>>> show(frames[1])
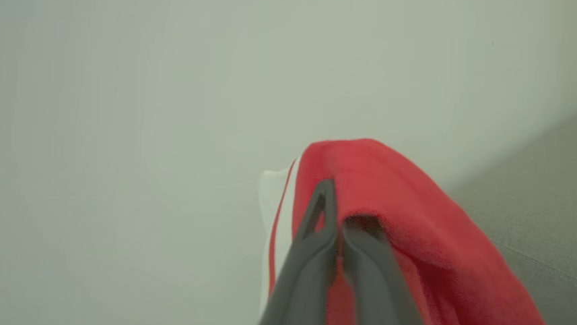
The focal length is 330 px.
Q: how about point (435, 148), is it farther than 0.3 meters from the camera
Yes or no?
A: Yes.
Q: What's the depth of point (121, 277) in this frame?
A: Around 0.486 meters.
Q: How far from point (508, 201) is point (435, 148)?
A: Around 0.211 meters.
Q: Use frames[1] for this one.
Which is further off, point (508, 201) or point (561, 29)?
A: Point (561, 29).
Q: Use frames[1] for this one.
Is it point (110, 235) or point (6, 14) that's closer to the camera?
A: Point (6, 14).
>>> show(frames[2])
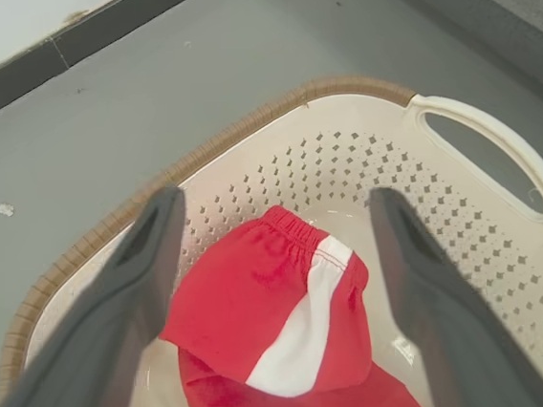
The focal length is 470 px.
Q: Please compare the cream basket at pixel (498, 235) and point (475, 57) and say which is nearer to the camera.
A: The cream basket at pixel (498, 235).
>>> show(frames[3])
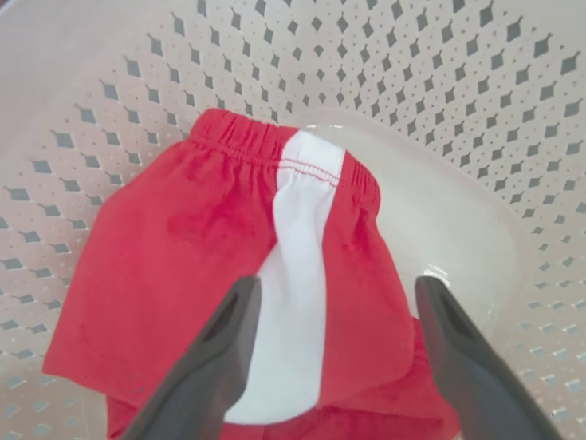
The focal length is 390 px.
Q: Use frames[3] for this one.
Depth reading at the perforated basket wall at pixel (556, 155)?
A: Around 0.150 meters.
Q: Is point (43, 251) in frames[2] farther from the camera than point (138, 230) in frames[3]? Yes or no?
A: Yes.
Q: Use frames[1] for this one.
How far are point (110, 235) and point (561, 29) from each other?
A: Around 1.193 meters.
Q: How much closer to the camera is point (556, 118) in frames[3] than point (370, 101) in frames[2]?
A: 0.154 meters.
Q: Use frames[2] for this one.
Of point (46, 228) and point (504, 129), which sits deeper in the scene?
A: Point (46, 228).
